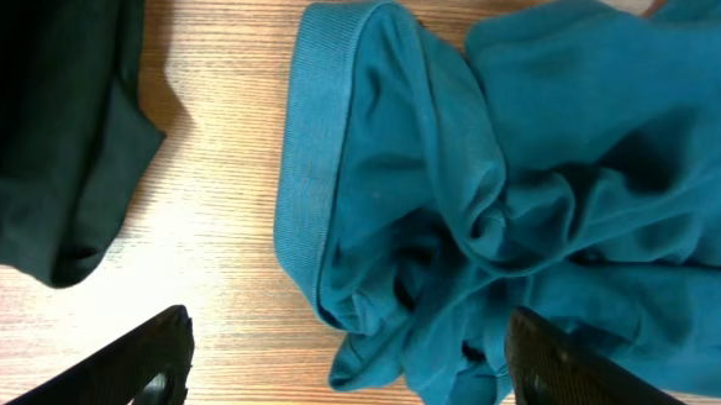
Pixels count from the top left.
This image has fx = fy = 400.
Operator: Figure out the distance from the fingertips to the blue garment @ (515, 177).
Robot: Approx. 159 mm
